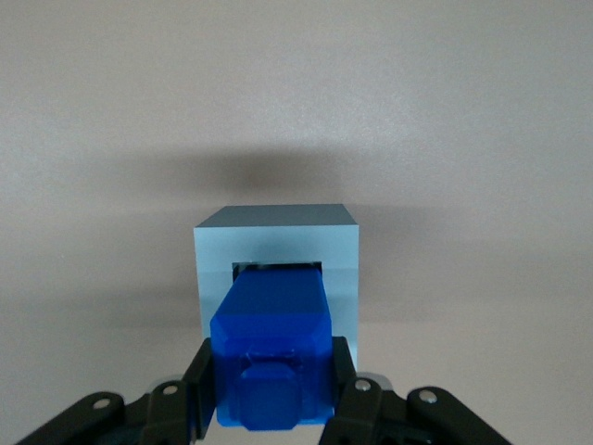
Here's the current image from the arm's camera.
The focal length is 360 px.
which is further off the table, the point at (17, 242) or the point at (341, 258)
the point at (341, 258)
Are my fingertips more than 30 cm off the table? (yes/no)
no
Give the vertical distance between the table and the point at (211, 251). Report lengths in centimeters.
7.7 cm
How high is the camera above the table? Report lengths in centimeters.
27.0 cm
